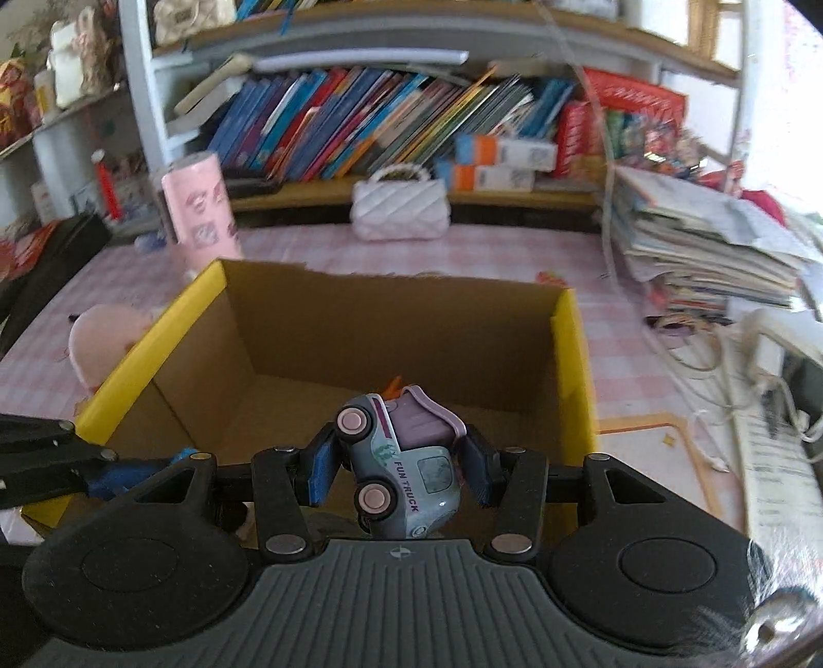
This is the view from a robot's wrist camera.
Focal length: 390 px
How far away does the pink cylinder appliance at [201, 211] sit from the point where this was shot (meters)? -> 0.346 meters
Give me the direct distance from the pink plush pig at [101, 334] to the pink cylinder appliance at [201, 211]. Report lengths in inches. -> 6.4 inches
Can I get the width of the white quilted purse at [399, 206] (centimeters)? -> 12.2 centimeters
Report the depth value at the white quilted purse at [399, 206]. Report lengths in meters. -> 0.462 meters
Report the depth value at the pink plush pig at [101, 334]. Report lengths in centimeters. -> 28.2 centimeters
